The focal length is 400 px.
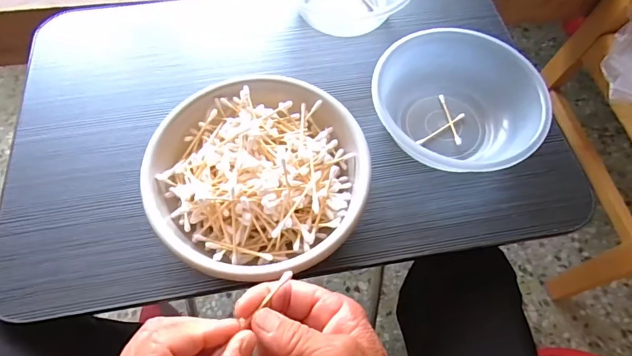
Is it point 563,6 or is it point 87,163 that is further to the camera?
point 563,6

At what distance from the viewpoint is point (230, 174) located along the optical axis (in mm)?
336

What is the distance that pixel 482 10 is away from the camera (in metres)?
0.524

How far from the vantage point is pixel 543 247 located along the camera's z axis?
34.88 inches

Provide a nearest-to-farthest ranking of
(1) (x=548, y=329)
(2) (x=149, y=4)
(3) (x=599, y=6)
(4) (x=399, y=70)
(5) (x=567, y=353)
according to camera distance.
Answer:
1. (4) (x=399, y=70)
2. (2) (x=149, y=4)
3. (3) (x=599, y=6)
4. (5) (x=567, y=353)
5. (1) (x=548, y=329)

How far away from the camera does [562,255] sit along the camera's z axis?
0.883 m

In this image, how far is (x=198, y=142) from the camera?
0.375 metres

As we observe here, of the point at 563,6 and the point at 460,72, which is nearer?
the point at 460,72

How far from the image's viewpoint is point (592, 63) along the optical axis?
2.139ft

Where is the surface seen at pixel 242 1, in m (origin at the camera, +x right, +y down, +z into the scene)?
(-0.100, -0.239, 0.541)

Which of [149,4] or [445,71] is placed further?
[149,4]

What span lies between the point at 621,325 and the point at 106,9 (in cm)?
108.1

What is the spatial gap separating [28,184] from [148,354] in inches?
11.85

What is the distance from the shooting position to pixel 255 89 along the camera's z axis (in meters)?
0.389

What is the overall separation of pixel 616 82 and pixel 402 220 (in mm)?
425

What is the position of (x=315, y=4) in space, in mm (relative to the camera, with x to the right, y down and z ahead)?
(0, -236, 540)

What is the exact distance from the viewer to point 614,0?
1.974ft

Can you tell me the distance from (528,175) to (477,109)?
89 mm

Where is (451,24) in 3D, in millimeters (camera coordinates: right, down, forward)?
(177, -201, 520)

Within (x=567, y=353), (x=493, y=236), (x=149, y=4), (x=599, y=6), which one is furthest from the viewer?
(x=567, y=353)

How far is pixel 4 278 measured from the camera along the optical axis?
35.7 centimetres

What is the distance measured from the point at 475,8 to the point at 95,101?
488 millimetres

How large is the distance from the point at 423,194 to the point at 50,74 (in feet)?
1.471
